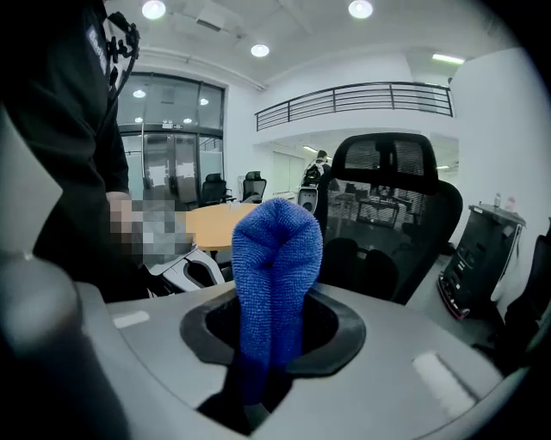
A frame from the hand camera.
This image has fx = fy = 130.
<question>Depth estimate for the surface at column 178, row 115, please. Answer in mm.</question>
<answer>The estimated depth of the surface at column 178, row 115 from the camera is 2766 mm.</answer>
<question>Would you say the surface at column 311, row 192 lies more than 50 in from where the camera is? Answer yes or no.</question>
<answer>yes</answer>
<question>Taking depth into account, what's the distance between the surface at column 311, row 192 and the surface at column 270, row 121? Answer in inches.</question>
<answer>The surface at column 270, row 121 lies at a distance from the surface at column 311, row 192 of about 155.8 in.</answer>
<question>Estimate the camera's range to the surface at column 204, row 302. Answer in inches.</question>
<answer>From the lens, the surface at column 204, row 302 is about 2.3 in away.</answer>
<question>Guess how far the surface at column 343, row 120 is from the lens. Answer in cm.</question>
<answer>The surface at column 343, row 120 appears at a camera distance of 276.5 cm.</answer>
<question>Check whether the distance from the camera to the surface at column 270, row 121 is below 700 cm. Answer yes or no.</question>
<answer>yes</answer>
